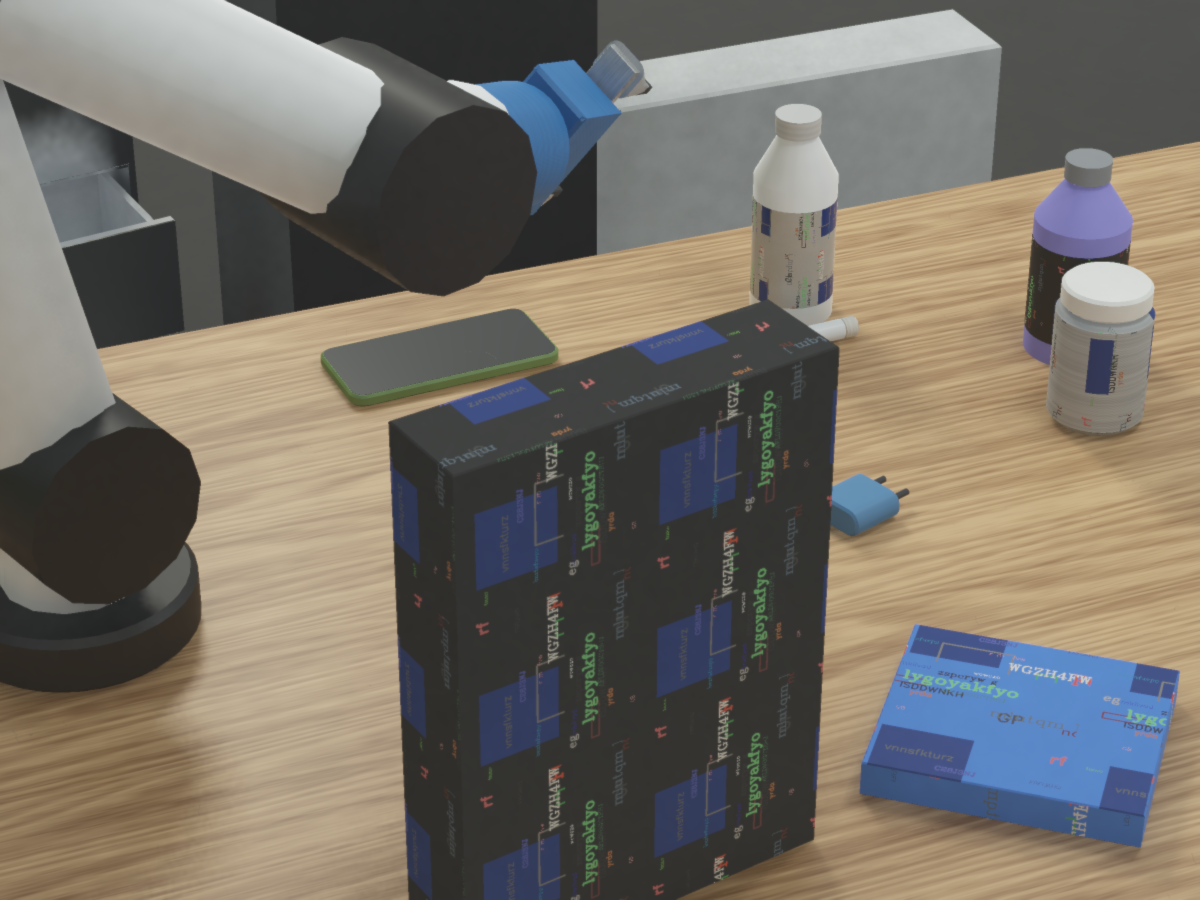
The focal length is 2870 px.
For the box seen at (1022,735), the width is 15 centimetres.
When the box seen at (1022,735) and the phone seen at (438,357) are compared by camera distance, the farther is the phone.
